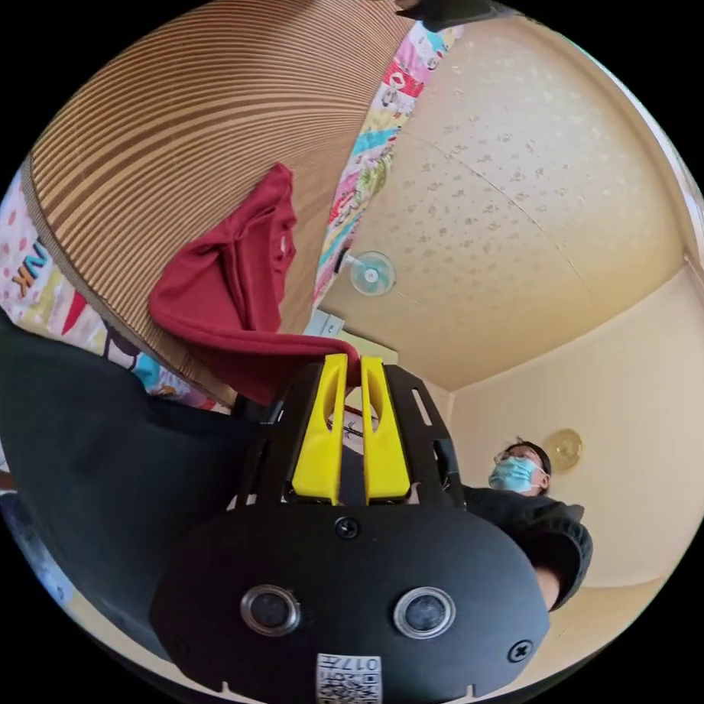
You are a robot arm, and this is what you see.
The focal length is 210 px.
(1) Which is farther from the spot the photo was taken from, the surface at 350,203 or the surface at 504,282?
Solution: surface at 504,282
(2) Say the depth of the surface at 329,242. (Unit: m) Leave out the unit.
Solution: 1.32
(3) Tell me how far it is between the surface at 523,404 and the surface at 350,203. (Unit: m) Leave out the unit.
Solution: 3.14
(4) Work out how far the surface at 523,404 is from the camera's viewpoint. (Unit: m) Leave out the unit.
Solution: 2.36
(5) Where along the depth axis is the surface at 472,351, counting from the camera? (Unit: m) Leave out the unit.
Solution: 2.86
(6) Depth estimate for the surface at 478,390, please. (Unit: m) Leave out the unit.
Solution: 3.31
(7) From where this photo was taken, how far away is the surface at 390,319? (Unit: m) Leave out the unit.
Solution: 2.93
